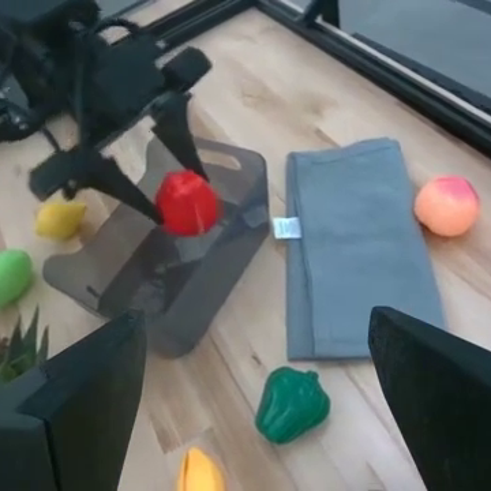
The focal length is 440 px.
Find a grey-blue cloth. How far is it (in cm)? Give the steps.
Position in the image: (359, 261)
Endpoints: (289, 262), (423, 239)
Size in pixels = √((423 − 289)² + (262 − 239)²) = 136 px
Real size ≈ 11.9 cm
Depth = focal length × real size / size in pixels = 440 × 11.9 / 136 = 38.5 cm
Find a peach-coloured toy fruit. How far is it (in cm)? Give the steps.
Position in the image: (448, 198)
Endpoints: (447, 176), (447, 236)
Size in pixels = 236 − 176 = 60 px
Real size ≈ 5.2 cm
Depth = focal length × real size / size in pixels = 440 × 5.2 / 60 = 38.1 cm
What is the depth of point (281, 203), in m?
0.47
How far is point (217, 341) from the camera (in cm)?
39.5
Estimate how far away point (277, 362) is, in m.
0.37
